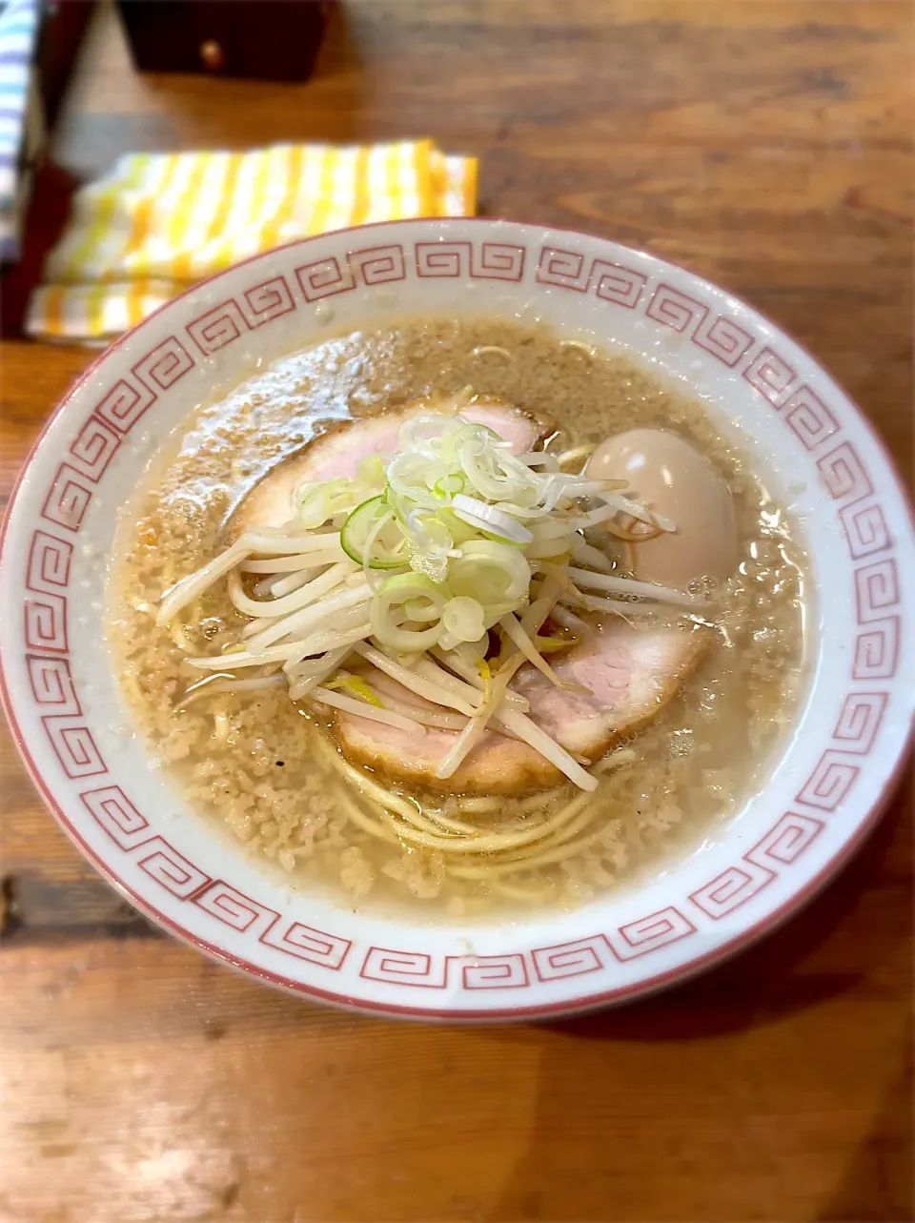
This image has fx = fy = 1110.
How far apart, point to point, are the yellow striped cloth located at (220, 220) and the chashu pork slice located at (564, 716), in m?
Somewhere around 0.186 m.
Tell me the distance from the camera to the yellow striped cloth located at (220, 220). Report lengths in m.
Maybe 0.326 m.
Estimate the actual length of the chashu pork slice located at (564, 716). Report lengths in m.
Probably 0.082 m.
Say the depth of the chashu pork slice located at (564, 716). Report lengths in m.
I'd say 0.243 m.
